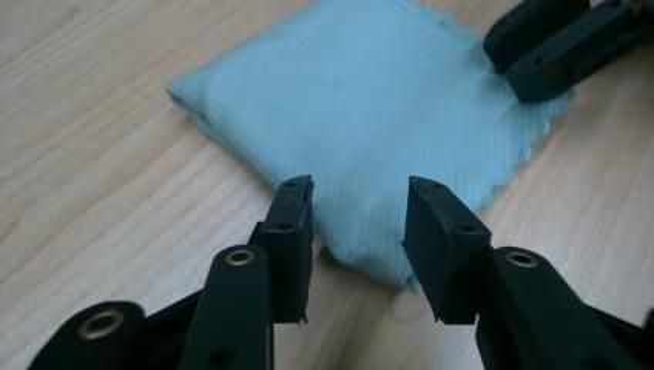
Of the two, point (x=284, y=267) and the cloth at (x=370, y=99), the farther is the cloth at (x=370, y=99).
The camera sees point (x=307, y=30) at a depth of 15.8cm.
Point (x=477, y=99) appears at a camera distance of 14.8cm.
Looking through the camera, point (x=369, y=70) is about 15.3cm away.
Point (x=40, y=145) and point (x=358, y=250) differ in depth, and the closer of them is point (x=358, y=250).
The straight-line distance between the cloth at (x=370, y=99) and point (x=369, y=70) is 1.7cm.
From the viewpoint of this photo, point (x=102, y=57) is 16.5cm away.
